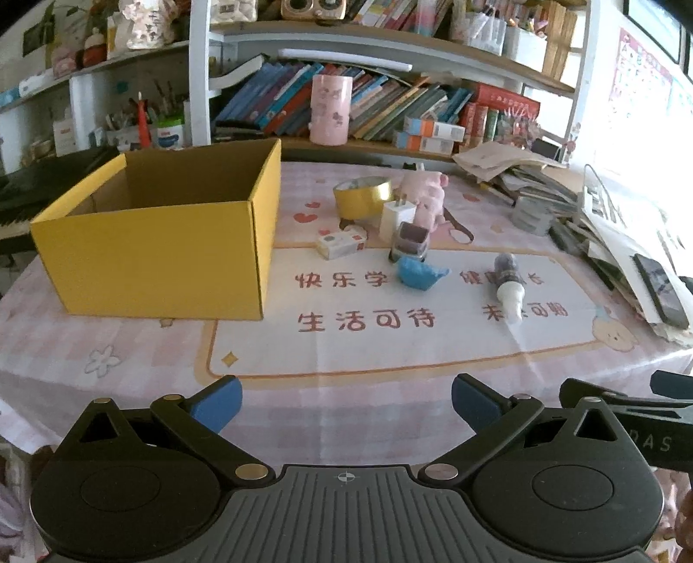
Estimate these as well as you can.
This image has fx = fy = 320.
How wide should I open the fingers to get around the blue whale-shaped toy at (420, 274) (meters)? 0.032 meters
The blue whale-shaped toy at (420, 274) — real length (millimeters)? 47 millimeters
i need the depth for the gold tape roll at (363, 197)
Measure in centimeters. 41.6 centimeters
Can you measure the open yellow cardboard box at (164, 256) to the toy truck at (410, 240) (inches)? 10.1 inches
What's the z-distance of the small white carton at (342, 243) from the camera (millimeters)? 381 millimeters
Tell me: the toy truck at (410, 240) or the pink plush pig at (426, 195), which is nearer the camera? The toy truck
